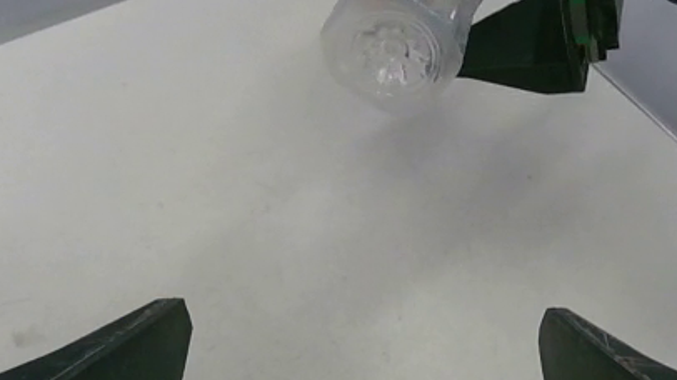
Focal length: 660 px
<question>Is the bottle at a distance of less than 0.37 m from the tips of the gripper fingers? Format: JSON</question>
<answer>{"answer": true}</answer>
